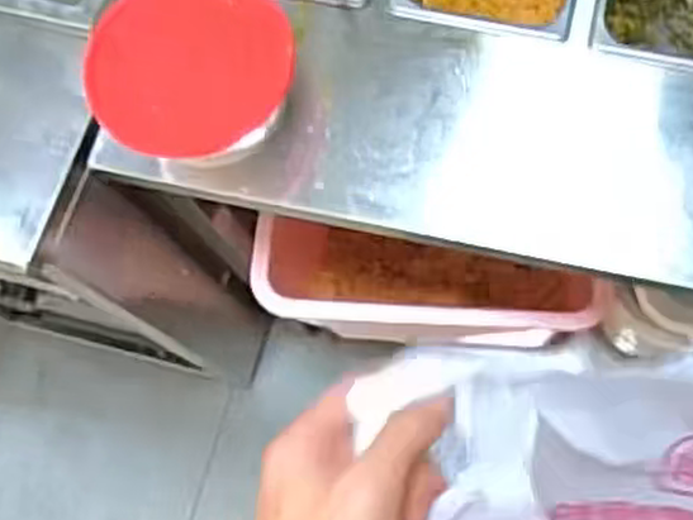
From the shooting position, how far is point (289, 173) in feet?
2.705

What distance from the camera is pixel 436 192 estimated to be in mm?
805

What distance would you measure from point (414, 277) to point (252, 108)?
1.790 ft

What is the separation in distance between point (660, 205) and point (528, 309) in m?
0.523

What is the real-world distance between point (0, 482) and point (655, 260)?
1149 mm

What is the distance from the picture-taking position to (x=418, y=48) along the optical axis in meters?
0.829

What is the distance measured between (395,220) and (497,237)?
91 millimetres

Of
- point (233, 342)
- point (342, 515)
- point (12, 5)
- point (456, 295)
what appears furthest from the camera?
point (233, 342)

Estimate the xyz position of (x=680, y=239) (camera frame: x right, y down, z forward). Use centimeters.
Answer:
(28.8, -1.6, 77.7)

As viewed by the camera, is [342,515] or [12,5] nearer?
[342,515]

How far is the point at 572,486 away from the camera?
24.57 inches

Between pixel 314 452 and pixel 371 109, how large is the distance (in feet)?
1.468

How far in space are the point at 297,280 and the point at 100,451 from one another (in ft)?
1.613

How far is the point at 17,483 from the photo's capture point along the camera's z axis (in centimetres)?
154.6

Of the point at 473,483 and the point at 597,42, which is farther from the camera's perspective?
the point at 597,42

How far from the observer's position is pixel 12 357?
1.557 metres

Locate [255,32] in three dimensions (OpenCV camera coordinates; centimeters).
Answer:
(-7.4, -18.6, 76.2)

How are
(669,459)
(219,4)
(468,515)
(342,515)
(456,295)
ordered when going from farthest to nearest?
(456,295)
(219,4)
(669,459)
(468,515)
(342,515)

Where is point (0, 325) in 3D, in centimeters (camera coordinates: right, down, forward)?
(-52.4, 9.6, 153.4)

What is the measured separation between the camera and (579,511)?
624mm

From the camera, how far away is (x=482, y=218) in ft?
2.655

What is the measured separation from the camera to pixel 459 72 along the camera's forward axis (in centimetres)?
81.4

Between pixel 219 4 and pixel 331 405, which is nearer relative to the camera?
pixel 331 405
